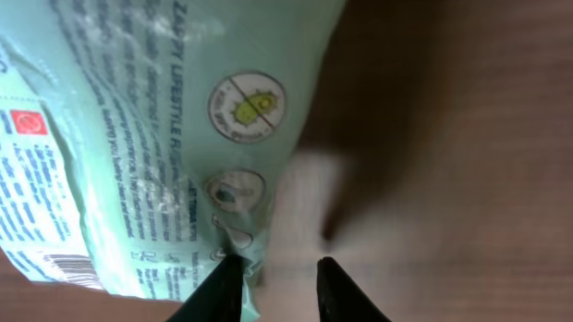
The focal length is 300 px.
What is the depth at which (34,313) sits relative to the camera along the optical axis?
6.63 inches

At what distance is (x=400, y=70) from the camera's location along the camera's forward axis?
0.217 feet

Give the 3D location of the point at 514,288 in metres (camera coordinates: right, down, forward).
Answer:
(0.079, 0.044, 0.104)

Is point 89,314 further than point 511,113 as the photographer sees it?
Yes

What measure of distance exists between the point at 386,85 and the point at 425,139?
0.02 metres

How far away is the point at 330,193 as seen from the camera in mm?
89

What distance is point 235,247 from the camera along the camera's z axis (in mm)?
96

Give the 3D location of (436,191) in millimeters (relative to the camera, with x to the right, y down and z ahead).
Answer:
(42, 9, 84)

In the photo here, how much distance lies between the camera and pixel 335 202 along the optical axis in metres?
0.09

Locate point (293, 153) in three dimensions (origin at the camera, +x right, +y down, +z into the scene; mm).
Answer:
(2, -2, 83)

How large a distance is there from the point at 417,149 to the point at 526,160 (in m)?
0.03

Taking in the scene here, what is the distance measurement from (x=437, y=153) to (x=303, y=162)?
3.5cm

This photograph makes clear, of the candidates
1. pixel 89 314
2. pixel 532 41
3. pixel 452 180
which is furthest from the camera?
pixel 89 314

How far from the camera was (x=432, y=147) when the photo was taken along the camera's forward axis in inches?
3.00

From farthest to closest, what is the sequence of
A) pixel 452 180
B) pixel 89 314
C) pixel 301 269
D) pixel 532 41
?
1. pixel 89 314
2. pixel 301 269
3. pixel 452 180
4. pixel 532 41

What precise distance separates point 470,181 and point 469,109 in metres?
0.02

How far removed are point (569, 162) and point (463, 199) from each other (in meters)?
0.03

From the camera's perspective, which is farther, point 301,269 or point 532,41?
point 301,269

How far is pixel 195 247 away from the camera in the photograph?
0.09 meters

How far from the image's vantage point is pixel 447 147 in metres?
0.08

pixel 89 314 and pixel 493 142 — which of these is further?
pixel 89 314

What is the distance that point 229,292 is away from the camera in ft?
0.27
